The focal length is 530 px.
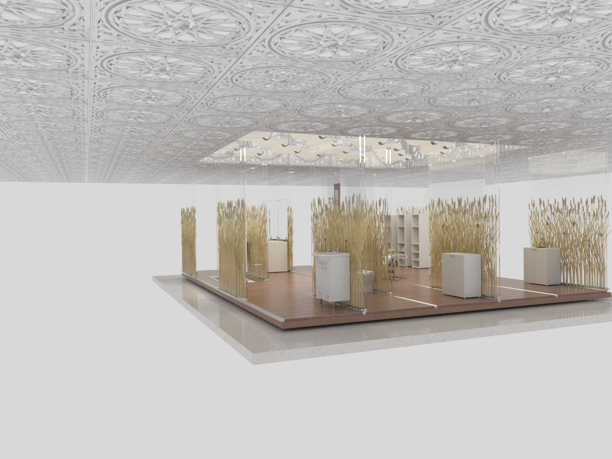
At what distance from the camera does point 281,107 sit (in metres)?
6.85

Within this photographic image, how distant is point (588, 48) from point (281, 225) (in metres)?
10.3

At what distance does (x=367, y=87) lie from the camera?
5887mm

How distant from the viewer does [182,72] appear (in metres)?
5.22

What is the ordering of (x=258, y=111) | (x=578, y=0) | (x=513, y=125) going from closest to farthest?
(x=578, y=0) < (x=258, y=111) < (x=513, y=125)

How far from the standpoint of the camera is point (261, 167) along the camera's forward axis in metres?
11.8

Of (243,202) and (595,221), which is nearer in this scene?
(243,202)

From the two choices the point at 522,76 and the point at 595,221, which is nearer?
the point at 522,76

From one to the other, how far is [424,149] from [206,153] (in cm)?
539

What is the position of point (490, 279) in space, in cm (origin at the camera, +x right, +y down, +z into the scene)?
(305, 82, 873)

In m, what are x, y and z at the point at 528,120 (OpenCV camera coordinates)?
(3.34, -1.64, 7.98)

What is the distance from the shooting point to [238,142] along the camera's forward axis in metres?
13.5

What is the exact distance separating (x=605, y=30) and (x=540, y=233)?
290 inches

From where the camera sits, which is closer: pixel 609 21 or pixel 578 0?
pixel 578 0

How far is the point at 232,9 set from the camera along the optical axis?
3.66m

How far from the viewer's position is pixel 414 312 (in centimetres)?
792

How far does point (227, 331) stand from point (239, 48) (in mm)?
4005

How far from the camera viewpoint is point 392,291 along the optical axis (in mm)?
9843

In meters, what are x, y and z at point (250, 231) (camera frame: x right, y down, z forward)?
(-1.34, 0.05, 12.70)

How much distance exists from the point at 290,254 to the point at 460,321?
658 cm

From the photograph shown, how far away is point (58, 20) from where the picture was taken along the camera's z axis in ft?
12.6

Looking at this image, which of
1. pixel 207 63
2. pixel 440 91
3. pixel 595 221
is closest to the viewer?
pixel 207 63

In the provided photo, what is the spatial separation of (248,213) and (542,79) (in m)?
8.22
